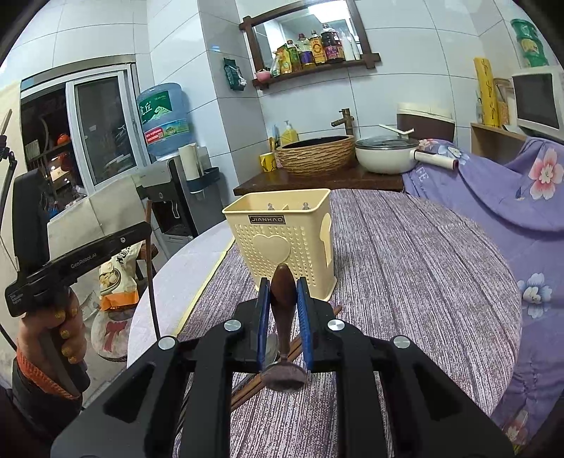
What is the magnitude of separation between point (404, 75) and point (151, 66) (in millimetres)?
1556

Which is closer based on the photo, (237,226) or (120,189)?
(237,226)

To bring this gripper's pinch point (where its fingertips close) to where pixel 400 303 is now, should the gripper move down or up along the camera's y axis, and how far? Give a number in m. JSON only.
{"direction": "down", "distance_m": 0.072}

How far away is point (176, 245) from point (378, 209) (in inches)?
42.50

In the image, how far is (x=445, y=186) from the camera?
584mm

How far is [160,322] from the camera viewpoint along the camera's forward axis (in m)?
0.326

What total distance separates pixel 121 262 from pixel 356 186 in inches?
34.82

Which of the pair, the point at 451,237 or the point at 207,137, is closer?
the point at 451,237

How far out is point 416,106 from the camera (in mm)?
735

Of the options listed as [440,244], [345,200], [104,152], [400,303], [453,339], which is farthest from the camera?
[104,152]

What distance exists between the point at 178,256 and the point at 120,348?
31.6 cm

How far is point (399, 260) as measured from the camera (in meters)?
0.343

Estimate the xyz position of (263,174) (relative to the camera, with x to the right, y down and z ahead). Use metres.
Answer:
(-0.108, -0.304, 1.224)

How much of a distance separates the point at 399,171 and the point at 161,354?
875 millimetres

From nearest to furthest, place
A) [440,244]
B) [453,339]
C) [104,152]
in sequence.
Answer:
[453,339], [440,244], [104,152]

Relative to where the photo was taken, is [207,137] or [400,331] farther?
[207,137]

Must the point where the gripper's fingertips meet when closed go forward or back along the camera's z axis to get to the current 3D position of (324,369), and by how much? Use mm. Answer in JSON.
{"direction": "back", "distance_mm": 64}

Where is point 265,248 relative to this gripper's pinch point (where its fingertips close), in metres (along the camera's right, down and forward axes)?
(-0.023, -0.007, 0.169)

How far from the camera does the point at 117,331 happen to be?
0.429 m

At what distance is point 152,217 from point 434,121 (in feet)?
5.117

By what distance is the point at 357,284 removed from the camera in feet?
1.057

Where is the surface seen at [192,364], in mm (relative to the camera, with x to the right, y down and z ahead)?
(-34, 52, 64)

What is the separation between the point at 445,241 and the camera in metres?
0.342

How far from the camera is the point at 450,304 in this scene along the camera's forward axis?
22.5 cm

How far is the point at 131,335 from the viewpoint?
0.978ft

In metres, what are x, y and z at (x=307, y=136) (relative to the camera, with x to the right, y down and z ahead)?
(0.159, -0.551, 1.237)

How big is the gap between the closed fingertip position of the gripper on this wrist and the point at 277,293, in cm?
1.3
